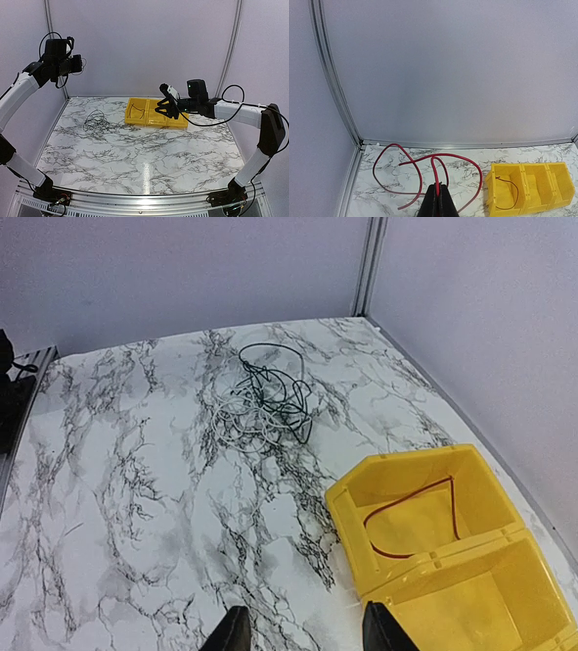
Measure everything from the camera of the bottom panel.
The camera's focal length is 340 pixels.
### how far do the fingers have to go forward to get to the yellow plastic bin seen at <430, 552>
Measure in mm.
135mm

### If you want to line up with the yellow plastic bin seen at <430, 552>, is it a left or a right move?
right

